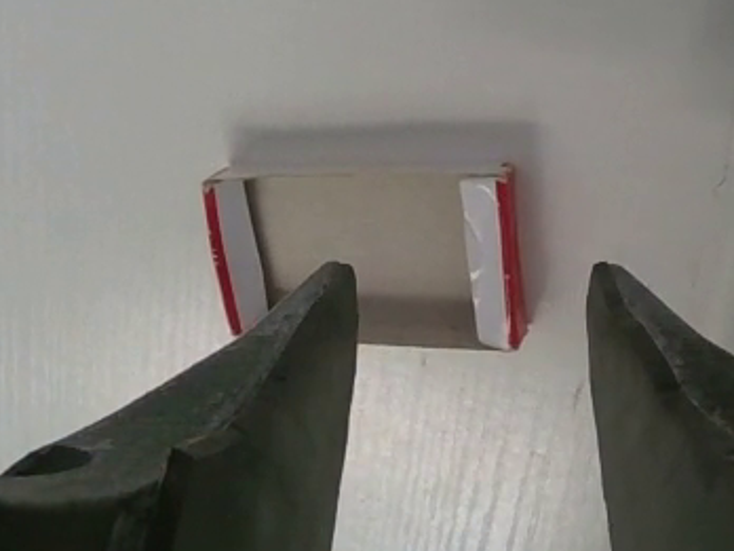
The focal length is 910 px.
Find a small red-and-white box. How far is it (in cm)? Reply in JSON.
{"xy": [418, 224], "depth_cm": 19.5}
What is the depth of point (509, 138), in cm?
18.3
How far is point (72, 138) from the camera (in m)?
0.214
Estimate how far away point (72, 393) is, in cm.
24.1
